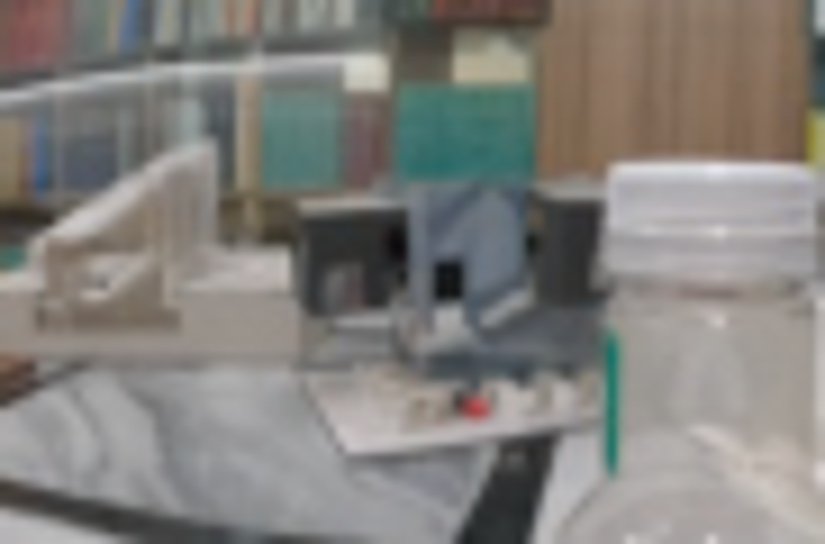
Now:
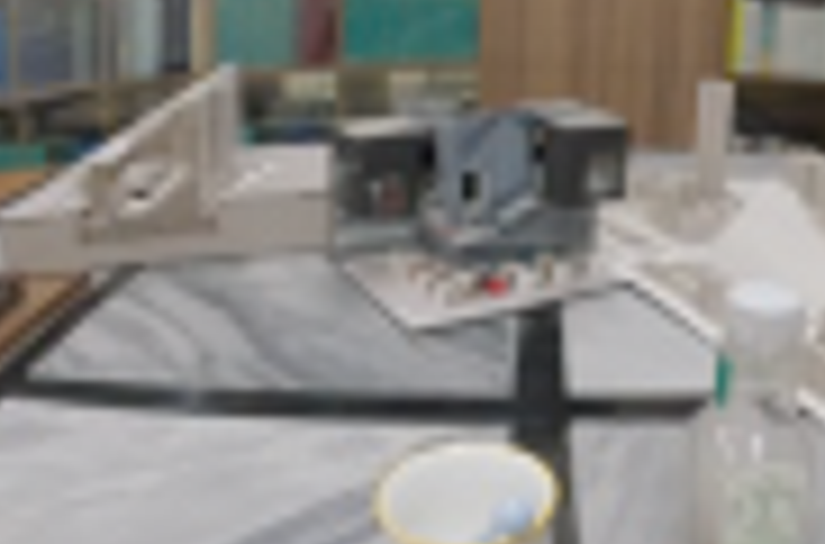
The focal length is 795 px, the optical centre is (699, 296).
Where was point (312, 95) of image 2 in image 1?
hidden
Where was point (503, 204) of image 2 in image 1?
[488, 302]
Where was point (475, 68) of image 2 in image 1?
hidden
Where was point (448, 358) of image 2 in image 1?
[384, 495]
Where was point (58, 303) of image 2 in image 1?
out of view
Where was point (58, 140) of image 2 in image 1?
hidden
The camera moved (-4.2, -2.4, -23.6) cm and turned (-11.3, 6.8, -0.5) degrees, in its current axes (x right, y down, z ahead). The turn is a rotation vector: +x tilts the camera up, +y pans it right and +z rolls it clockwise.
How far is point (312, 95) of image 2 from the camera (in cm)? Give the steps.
In image 1: hidden, so can't triangulate
Depth by eye ≈ 249.6 cm
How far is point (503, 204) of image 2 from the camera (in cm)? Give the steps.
In image 1: (488, 302)
Lens distortion: small
Without the rotation = (488, 302) rotated by (11.3, -6.8, 0.5) degrees = (378, 138)
Parallax in x = 378 − 503 = -125 px
Pixels from centre = 378 − 699 = -321 px
Depth = (focal length × move right − pixels from centre × move ahead) / parallax = (795 × (-4.2) − (-321) × (-23.6)) / (-125) = (-3339 − 7575.6) / (-125) = -10914.6 / (-125) = 87.3 cm
